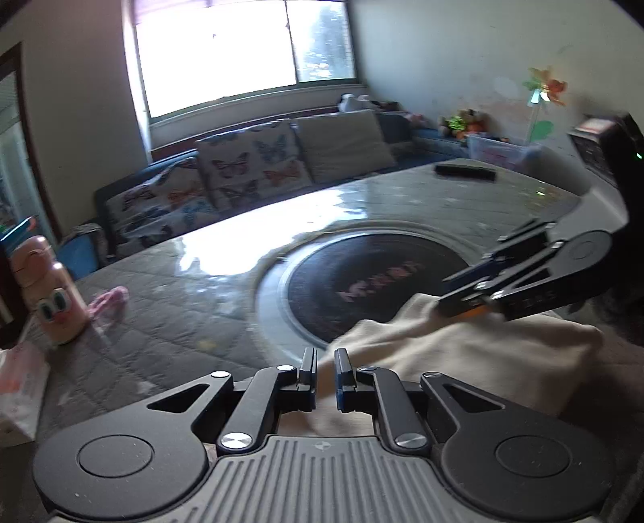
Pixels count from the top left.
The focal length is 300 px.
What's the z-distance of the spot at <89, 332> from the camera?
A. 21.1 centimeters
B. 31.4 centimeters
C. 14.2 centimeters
B
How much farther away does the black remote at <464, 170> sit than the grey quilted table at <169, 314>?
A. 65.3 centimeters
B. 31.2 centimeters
B
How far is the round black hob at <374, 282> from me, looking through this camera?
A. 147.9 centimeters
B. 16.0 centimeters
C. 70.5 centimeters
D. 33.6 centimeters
D
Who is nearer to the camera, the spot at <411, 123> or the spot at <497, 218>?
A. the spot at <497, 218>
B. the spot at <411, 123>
A
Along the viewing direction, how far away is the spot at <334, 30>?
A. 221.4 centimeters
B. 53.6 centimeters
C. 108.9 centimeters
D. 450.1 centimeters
A
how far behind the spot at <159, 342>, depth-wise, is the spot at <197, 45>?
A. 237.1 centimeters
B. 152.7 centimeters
B
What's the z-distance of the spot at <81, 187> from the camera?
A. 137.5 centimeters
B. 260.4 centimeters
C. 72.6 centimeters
A
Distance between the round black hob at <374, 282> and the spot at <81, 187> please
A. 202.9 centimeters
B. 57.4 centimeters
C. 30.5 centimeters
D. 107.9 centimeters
A
